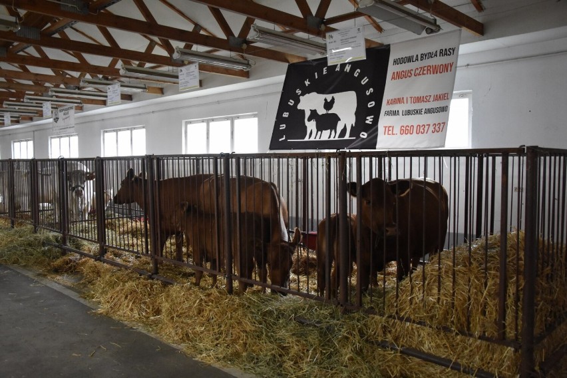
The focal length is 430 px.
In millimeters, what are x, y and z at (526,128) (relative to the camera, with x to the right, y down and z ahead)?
(3695, -925, 6523)

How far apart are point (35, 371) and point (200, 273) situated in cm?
184

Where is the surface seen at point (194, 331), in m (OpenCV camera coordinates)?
(-0.76, 1.22, 3.67)

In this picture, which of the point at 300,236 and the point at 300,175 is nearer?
the point at 300,236

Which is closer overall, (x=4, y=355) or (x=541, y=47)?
(x=4, y=355)

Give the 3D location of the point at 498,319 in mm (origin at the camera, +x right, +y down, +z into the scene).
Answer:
(1292, 783, 2584)

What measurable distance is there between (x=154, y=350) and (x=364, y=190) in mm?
2205

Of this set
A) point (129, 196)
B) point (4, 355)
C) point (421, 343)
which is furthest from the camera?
point (129, 196)

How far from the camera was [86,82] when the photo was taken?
9.30 metres

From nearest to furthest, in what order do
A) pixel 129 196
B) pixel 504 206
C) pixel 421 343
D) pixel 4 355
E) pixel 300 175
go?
pixel 504 206 < pixel 421 343 < pixel 4 355 < pixel 129 196 < pixel 300 175

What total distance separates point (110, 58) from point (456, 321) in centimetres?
1104

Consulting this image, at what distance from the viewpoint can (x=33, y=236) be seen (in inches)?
289

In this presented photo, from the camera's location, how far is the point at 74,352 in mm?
3496

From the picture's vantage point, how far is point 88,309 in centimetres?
452

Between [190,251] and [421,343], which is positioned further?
[190,251]

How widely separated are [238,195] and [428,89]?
3816 mm

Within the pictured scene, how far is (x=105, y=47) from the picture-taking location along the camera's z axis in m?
8.13

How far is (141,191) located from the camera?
598cm

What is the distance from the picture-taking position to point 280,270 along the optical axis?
13.7ft

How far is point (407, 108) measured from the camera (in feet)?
21.9

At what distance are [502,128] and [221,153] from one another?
479cm

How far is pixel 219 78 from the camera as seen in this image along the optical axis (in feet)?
34.2

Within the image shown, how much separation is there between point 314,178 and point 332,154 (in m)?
5.55
